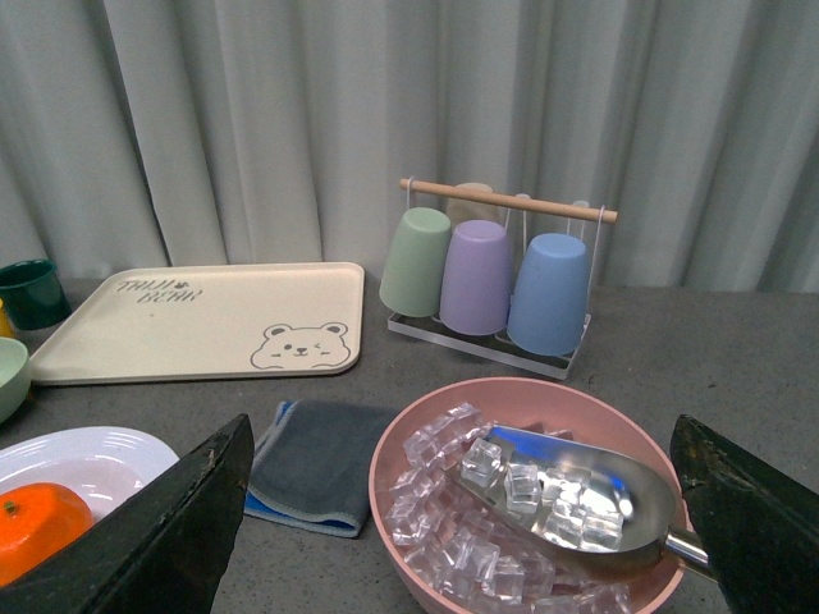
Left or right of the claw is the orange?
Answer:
The orange? left.
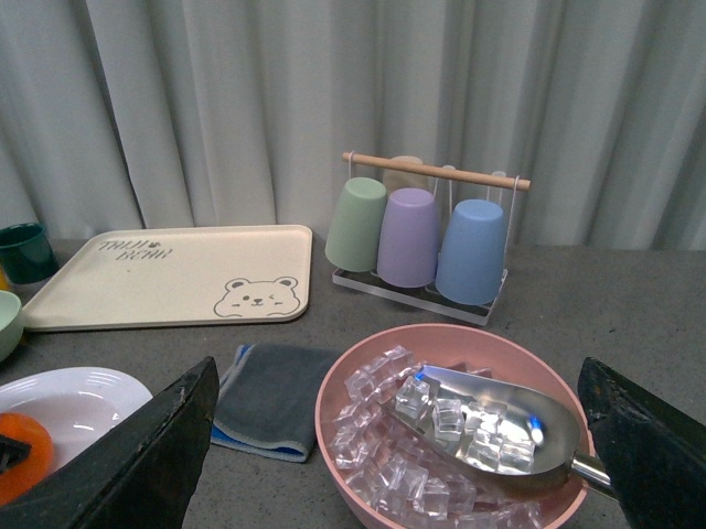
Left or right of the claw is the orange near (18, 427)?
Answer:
The orange near (18, 427)? left.
